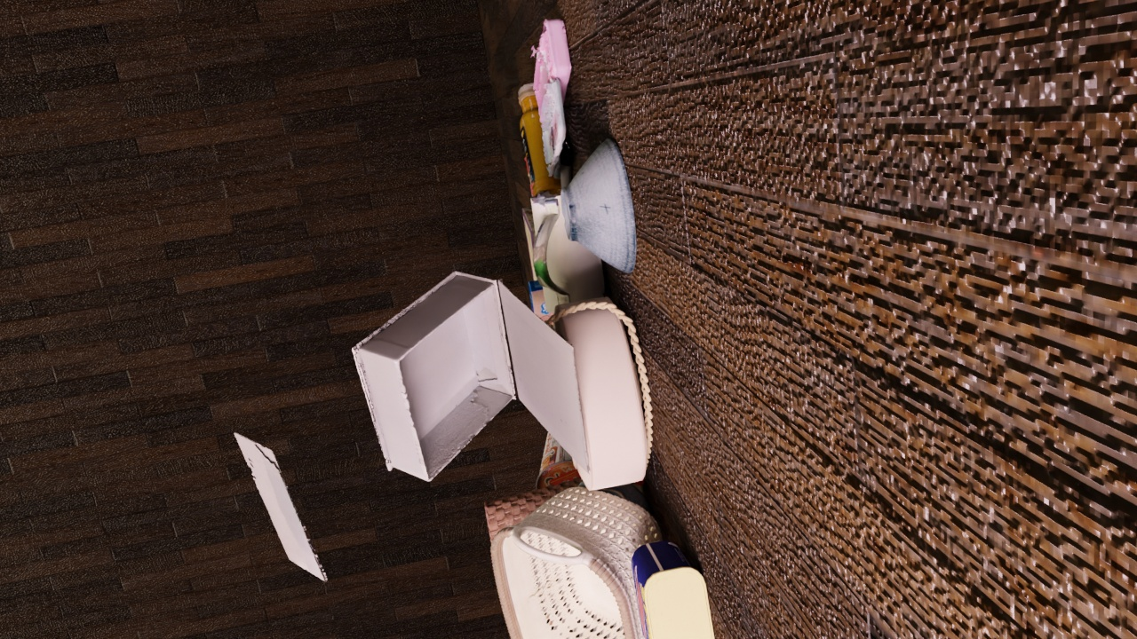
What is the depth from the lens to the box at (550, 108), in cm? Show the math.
Edges: (552, 19), (552, 176)
True span across the line of sight ≈ 20.5 cm
Span in the image = 176 − 19 = 157 px
Focal length ≈ 820 px
Depth = focal length × true span ÷ span in the image = 820 × 20.5 ÷ 157 = 107.1 cm
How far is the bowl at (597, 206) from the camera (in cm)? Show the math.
Edges: (604, 140), (628, 273)
True span across the line of sight ≈ 13.6 cm
Span in the image = √((628 − 604)² + (273 − 140)²) = 135 px
Depth = focal length × true span ÷ span in the image = 820 × 13.6 ÷ 135 = 82.6 cm
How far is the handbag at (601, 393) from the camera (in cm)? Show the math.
Edges: (590, 301), (621, 485)
True span across the line of sight ≈ 21.3 cm
Span in the image = √((621 − 590)² + (485 − 301)²) = 187 px
Depth = focal length × true span ÷ span in the image = 820 × 21.3 ÷ 187 = 93.4 cm
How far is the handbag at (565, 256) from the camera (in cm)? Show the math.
Edges: (543, 195), (578, 302)
True span across the line of sight ≈ 13.6 cm
Span in the image = √((578 − 543)² + (302 − 195)²) = 113 px
Depth = focal length × true span ÷ span in the image = 820 × 13.6 ÷ 113 = 98.7 cm
